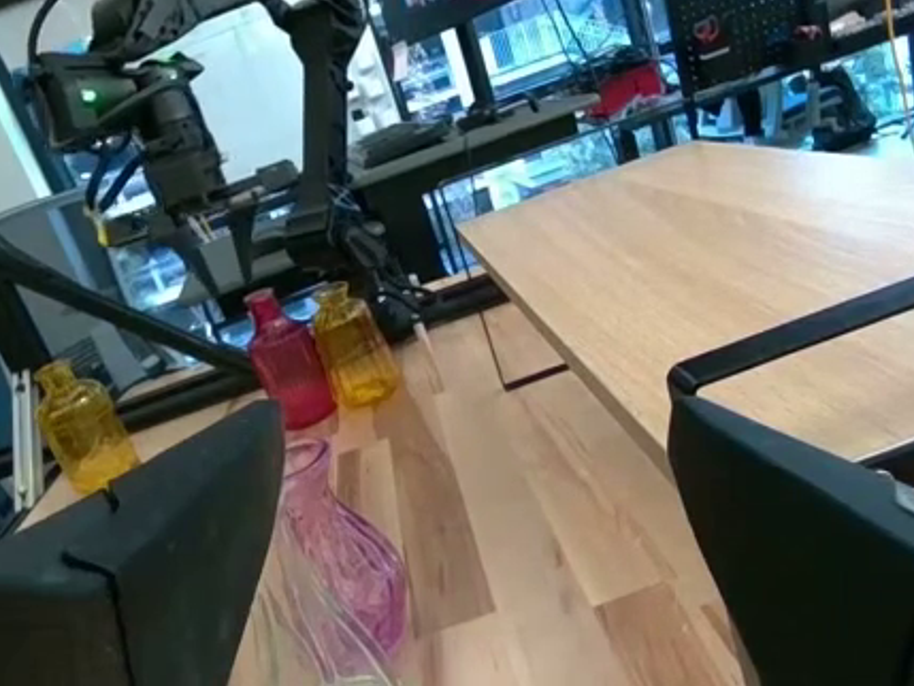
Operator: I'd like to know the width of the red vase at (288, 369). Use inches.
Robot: around 2 in
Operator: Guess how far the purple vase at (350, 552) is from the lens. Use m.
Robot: around 0.43 m
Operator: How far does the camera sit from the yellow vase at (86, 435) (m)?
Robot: around 0.63 m
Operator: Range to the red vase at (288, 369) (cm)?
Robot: around 64 cm
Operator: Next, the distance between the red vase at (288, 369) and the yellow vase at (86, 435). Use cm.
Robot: around 19 cm
